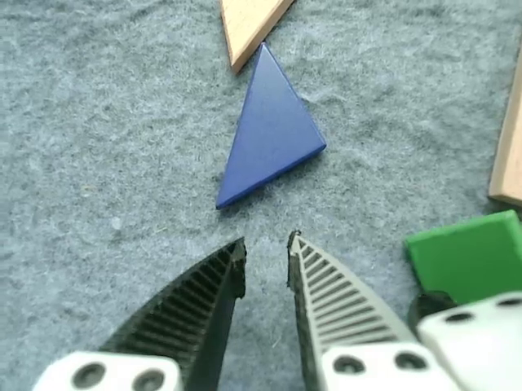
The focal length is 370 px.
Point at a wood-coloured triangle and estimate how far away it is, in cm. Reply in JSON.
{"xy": [249, 19], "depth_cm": 14.3}
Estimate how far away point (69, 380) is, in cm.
6.9
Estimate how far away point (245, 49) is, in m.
0.141
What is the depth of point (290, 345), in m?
0.131
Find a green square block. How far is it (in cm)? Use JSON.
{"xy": [470, 260], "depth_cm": 11.6}
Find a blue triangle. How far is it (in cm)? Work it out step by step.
Position in the image: (278, 136)
Edge pixels: (238, 125), (324, 149)
Size in pixels = √((324 − 238)² + (149 − 125)²) = 89 px
Physical size ≈ 3.3 cm
Distance from the camera = focal length × physical size ÷ size in pixels = 370 × 3.3 ÷ 89 = 13.7 cm
